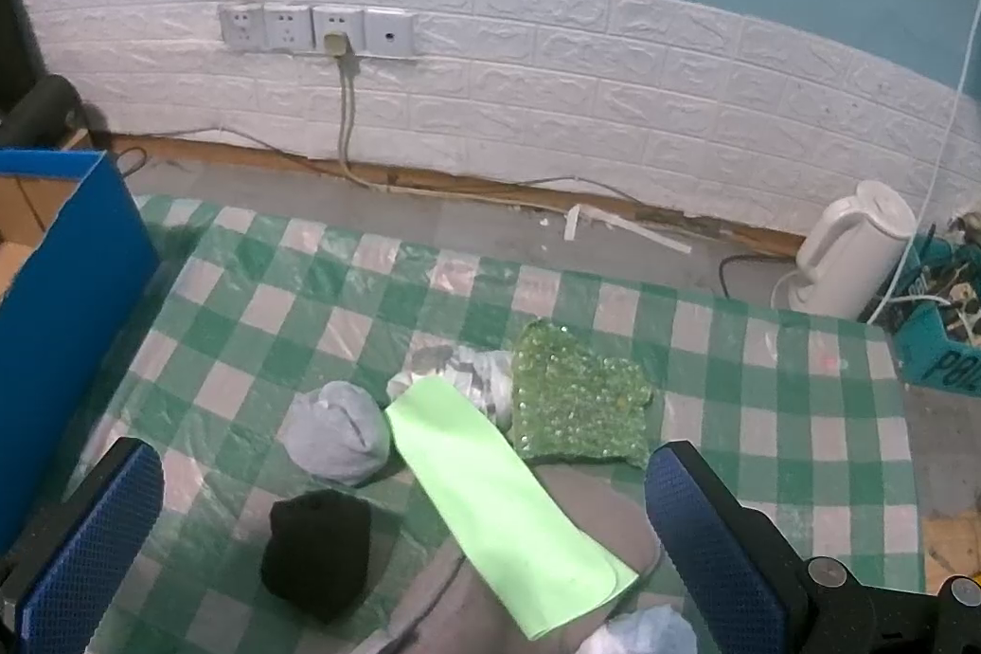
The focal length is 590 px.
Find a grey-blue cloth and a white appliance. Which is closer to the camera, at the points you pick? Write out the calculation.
Grey-blue cloth: pixel (336, 436), depth ≈ 31.5 cm
White appliance: pixel (863, 230), depth ≈ 65.8 cm
Compare the depths: 31.5 < 65.8
Answer: grey-blue cloth
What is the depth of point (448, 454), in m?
0.32
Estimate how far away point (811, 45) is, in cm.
64.5
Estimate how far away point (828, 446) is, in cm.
32.3
